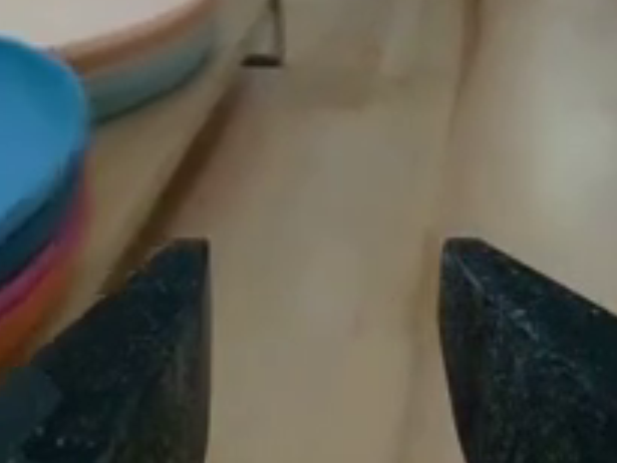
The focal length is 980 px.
In this image, the depth of the surface at (582, 365) is roughly 3.0 inches.
Depth comparison of the surface at (549, 254) and the surface at (510, 130): the farther is the surface at (510, 130).
Of the two, the surface at (73, 103) and the surface at (245, 43), the one nearest the camera is the surface at (73, 103).
Measured point to point, the surface at (549, 254) and the surface at (245, 43) are 7.4 inches apart.
The surface at (320, 257) has a depth from the camera of 16.1 inches.
Relative to the camera, the surface at (233, 145) sits at a depth of 19.1 inches.
